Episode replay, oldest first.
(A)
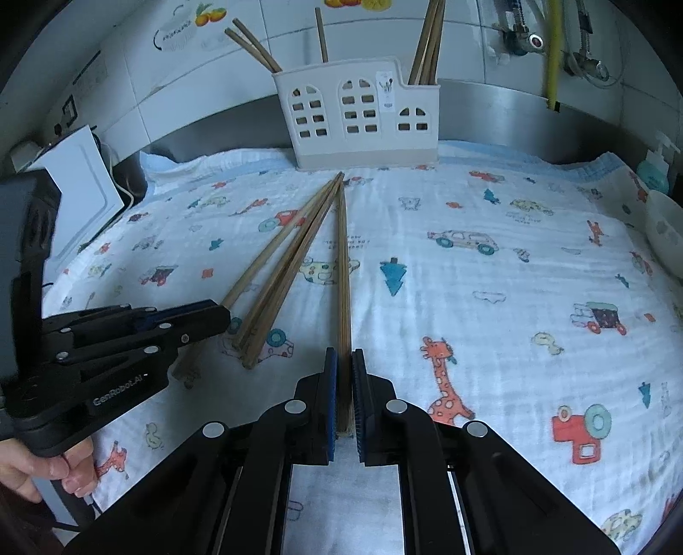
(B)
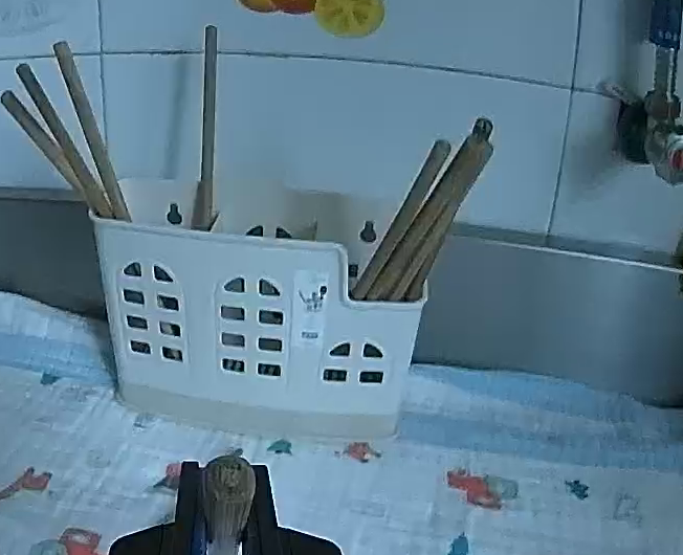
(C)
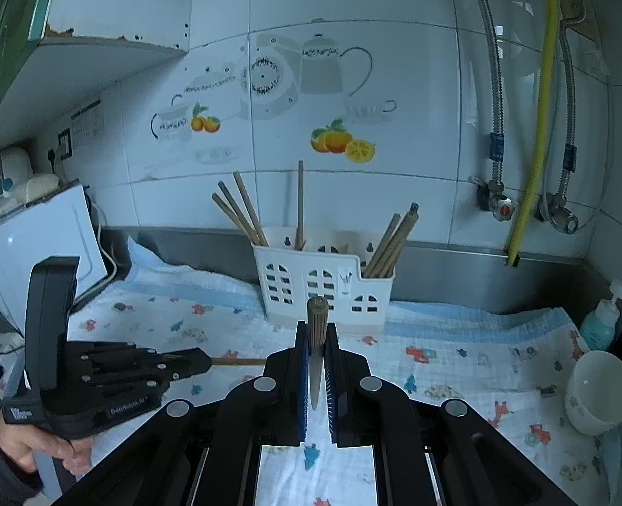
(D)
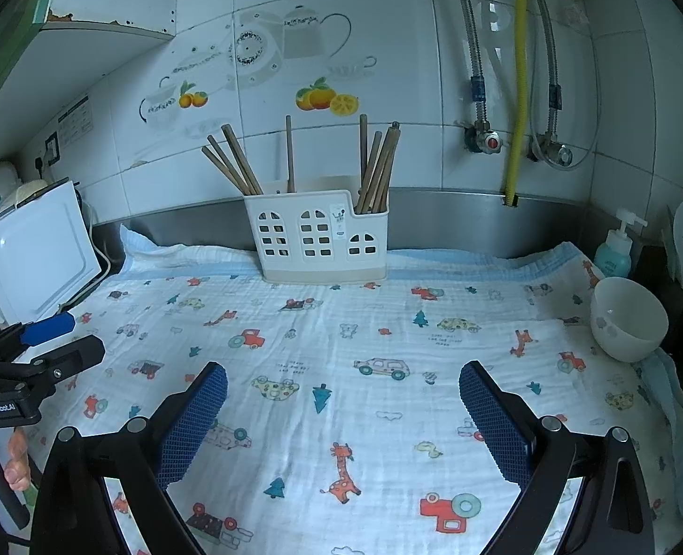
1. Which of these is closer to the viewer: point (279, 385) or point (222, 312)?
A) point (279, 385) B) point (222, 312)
A
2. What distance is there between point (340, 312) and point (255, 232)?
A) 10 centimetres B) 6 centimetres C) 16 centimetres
C
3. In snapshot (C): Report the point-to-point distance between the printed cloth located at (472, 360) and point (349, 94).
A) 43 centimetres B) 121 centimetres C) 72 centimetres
A
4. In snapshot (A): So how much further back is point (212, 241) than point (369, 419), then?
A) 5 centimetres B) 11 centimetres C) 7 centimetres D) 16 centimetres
D
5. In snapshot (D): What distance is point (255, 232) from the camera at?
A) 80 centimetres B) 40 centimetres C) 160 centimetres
B
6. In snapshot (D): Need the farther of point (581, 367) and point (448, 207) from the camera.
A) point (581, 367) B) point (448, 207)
B
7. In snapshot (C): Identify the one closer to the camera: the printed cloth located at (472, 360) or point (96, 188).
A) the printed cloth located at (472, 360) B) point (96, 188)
A
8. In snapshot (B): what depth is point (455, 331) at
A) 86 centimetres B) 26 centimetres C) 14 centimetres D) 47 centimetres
D
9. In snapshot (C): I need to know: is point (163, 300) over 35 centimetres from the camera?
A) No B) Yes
B
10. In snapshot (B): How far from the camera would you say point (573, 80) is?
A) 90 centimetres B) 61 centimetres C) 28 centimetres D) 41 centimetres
D
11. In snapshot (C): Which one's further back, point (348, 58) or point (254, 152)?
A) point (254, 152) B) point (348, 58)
A
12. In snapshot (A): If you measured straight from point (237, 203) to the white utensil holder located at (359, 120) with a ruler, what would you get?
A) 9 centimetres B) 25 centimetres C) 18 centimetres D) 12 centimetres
C
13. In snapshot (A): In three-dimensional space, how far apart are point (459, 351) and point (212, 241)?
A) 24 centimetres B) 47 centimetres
A
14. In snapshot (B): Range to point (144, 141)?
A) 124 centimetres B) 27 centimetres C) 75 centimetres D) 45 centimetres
D
